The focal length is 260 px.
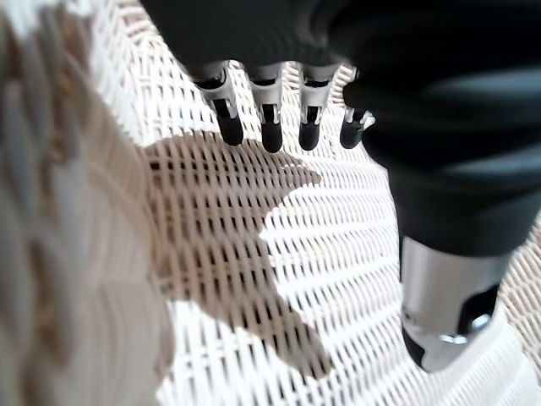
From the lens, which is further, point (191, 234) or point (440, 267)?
point (191, 234)

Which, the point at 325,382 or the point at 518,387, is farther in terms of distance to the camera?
the point at 518,387

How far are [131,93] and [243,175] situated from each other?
0.244 ft

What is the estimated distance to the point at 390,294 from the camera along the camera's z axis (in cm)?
19.1

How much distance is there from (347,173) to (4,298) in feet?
0.72

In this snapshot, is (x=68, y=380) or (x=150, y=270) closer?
(x=68, y=380)

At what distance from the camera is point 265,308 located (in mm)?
136

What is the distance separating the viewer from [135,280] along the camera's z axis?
0.323 ft

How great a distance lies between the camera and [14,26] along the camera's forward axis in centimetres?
6.8

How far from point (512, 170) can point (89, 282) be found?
0.10 m

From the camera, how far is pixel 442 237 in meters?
0.06

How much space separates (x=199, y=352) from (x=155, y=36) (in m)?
0.20

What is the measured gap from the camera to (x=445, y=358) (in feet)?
0.27

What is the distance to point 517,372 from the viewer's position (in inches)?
9.15

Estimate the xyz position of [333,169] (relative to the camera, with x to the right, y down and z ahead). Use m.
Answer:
(0.048, -0.041, 0.223)

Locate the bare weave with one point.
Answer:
[280, 280]

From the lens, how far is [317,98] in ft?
0.44

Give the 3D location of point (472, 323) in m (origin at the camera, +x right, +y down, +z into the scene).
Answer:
(0.054, 0.029, 0.072)
